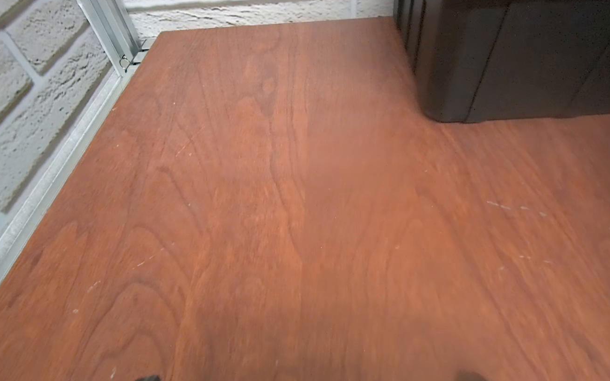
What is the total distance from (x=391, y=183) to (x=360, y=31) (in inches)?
8.43

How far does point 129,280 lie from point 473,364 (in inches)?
7.79

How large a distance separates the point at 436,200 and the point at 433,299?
2.56 inches

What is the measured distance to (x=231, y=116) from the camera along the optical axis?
288 mm

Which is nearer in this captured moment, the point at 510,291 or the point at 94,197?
the point at 510,291

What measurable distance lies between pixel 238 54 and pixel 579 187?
1.075ft

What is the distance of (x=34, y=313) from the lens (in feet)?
0.623

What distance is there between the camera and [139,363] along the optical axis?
0.535 ft

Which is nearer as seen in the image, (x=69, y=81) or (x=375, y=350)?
(x=375, y=350)

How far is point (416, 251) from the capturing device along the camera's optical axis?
185 millimetres

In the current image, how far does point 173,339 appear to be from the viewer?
169 millimetres

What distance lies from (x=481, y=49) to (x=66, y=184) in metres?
0.318

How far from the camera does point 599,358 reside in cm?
14.1

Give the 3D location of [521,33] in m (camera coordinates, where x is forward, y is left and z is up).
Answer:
(0.184, -0.127, 0.086)

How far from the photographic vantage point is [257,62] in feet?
1.118

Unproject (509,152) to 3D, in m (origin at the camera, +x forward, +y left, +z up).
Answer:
(0.224, -0.147, 0.025)

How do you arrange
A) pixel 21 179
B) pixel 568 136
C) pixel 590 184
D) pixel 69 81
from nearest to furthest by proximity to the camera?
pixel 590 184 < pixel 568 136 < pixel 21 179 < pixel 69 81

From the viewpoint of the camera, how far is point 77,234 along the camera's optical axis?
0.225 meters

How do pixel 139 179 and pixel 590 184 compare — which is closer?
pixel 590 184

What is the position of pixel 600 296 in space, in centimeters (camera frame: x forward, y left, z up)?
(15.8, -15.5, -5.2)

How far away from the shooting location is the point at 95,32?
38.7 cm

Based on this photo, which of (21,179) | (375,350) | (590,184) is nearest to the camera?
(375,350)

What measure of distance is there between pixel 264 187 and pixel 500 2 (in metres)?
0.173
